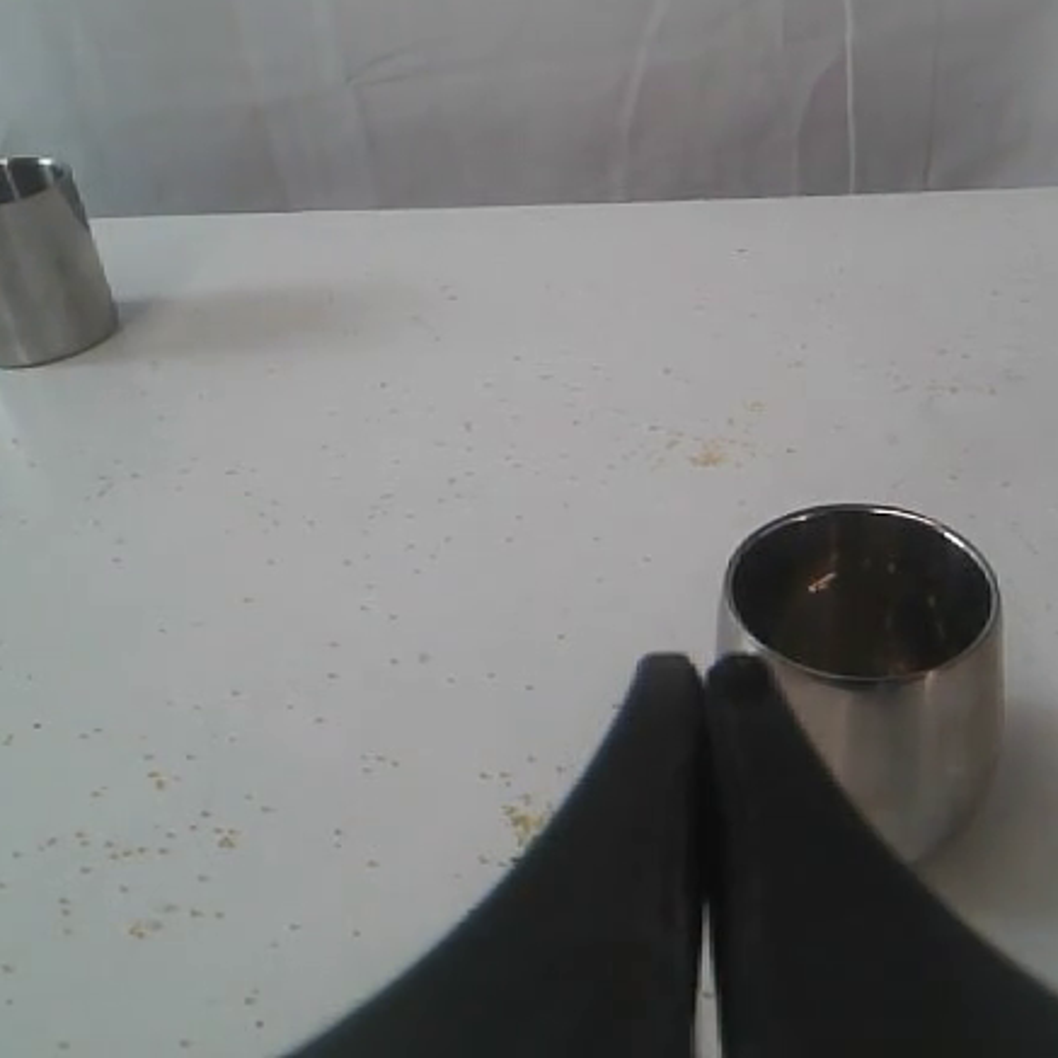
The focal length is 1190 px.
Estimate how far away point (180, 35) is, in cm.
74.8
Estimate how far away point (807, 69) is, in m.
0.749
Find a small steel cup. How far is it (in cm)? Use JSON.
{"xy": [870, 608], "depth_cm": 32.9}
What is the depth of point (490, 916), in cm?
7.3
